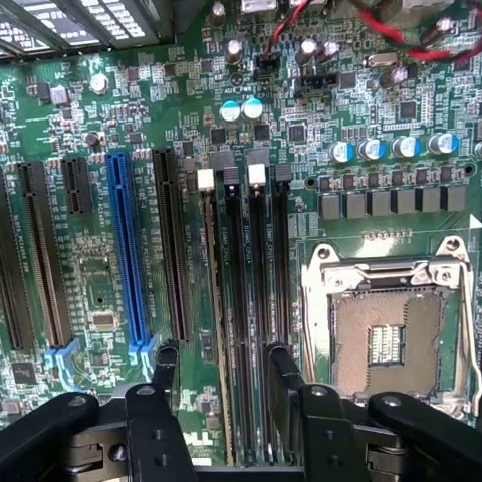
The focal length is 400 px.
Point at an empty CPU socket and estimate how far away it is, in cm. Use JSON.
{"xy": [389, 336], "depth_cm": 18.5}
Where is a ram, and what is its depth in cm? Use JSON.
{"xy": [216, 302], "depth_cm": 18.5}
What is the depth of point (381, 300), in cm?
18.0
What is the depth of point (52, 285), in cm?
18.5
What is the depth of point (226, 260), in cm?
18.3
